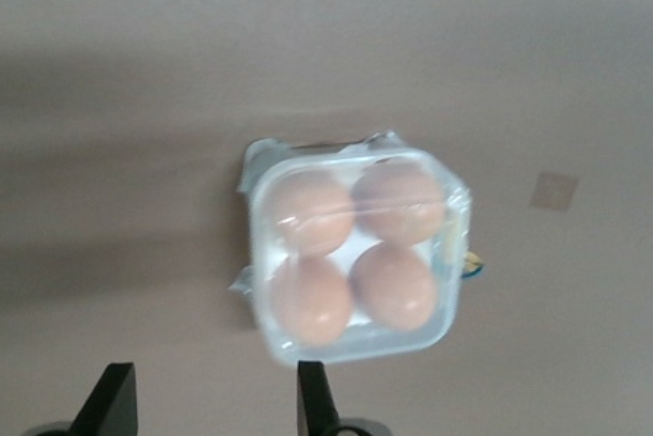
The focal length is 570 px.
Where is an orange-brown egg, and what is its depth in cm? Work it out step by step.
Position in the image: (391, 280)
Edge pixels: (363, 254), (428, 319)
Apparent size = sqrt((428 - 363)^2 + (319 - 254)^2) = 92 px
Real size: about 4.5 cm
Depth = focal length * real size / apparent size = 570 * 4.5 / 92 = 27.9 cm
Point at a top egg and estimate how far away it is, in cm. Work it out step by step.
Position in the image: (311, 209)
Edge pixels: (288, 175), (336, 248)
Apparent size = sqrt((336 - 288)^2 + (248 - 175)^2) = 87 px
Real size: about 4.1 cm
Depth = focal length * real size / apparent size = 570 * 4.1 / 87 = 26.9 cm
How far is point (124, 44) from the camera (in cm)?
27.0
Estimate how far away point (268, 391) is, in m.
0.348
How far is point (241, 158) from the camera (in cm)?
30.0
